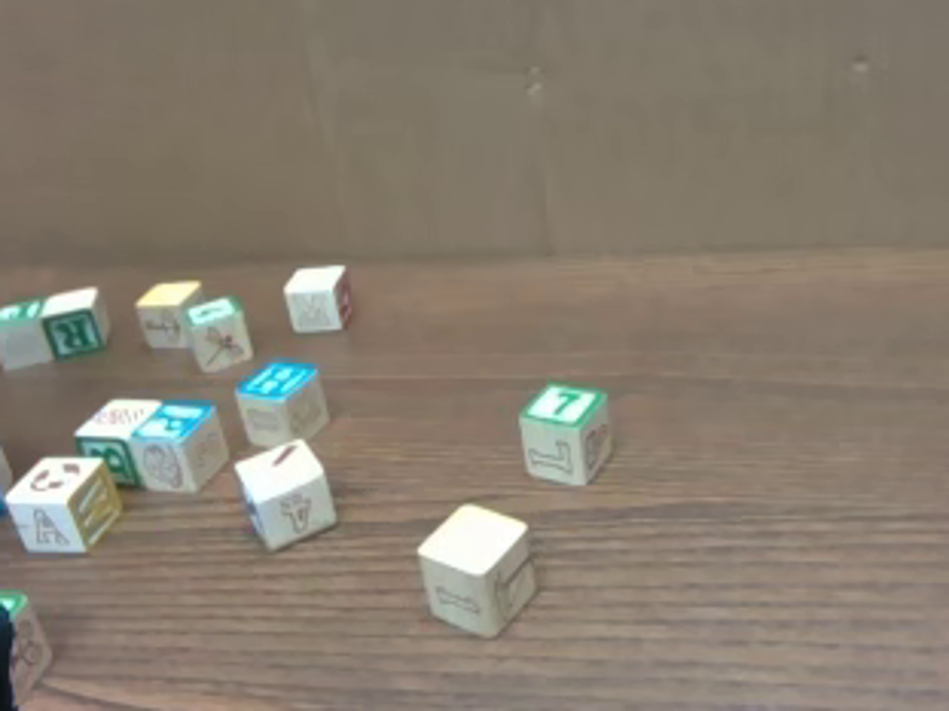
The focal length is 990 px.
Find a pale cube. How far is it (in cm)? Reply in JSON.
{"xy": [474, 556], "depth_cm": 34.5}
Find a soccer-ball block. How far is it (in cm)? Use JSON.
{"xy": [562, 419], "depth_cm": 41.5}
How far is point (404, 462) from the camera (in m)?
0.457
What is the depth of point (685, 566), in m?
0.373
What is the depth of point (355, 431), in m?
0.487
